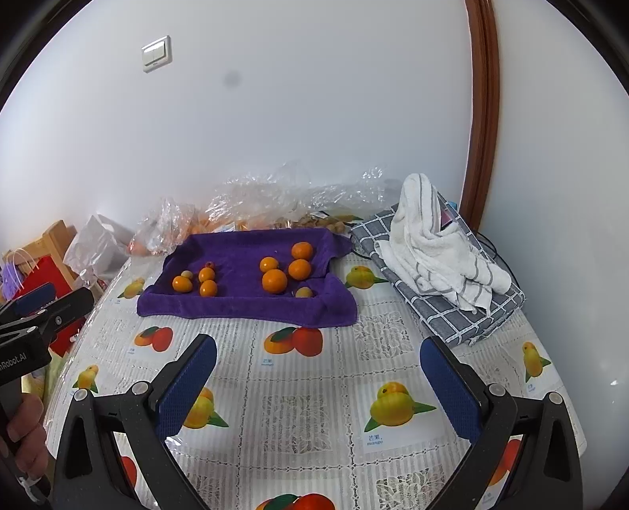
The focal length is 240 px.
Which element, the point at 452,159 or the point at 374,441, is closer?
the point at 374,441

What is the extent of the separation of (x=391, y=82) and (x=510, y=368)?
0.601m

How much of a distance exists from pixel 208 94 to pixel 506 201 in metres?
0.753

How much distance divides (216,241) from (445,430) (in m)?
0.547

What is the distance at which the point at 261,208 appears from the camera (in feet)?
1.804

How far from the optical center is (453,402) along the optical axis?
2.68 inches

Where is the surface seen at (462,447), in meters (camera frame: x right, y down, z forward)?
(0.165, 0.212, 0.170)

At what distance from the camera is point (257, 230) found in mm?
520

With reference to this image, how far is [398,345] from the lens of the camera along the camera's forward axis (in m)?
0.308

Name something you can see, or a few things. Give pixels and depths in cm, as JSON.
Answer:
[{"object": "checked grey cloth", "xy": [464, 318], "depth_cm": 30.3}, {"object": "purple towel", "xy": [242, 306], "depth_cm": 35.7}, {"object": "pale small fruit", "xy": [303, 292], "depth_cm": 37.6}, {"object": "white striped towel", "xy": [436, 251], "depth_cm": 34.8}]

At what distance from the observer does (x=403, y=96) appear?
17.93 inches

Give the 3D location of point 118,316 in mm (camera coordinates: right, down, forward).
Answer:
(-401, 119, 370)

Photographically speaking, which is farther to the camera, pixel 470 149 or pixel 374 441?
pixel 470 149

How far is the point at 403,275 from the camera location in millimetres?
378

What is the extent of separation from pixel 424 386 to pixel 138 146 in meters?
0.818

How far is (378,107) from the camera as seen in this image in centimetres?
47.5

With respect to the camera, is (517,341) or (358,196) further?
(358,196)

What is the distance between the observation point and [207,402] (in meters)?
0.247
